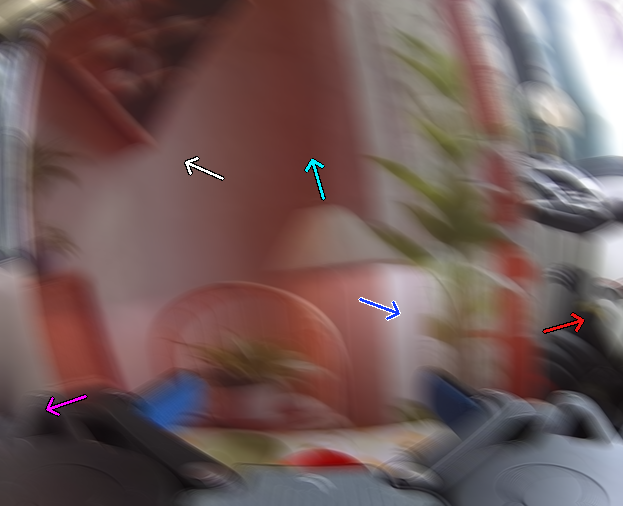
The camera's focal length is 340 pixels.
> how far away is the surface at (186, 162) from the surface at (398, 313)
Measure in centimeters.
57.3
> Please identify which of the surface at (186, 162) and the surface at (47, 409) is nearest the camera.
surface at (47, 409)
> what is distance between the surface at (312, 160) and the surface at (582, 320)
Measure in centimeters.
77.4
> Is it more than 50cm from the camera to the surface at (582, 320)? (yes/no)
yes
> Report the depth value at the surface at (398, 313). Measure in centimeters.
74.7
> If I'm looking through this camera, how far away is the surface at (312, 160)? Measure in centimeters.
71.3
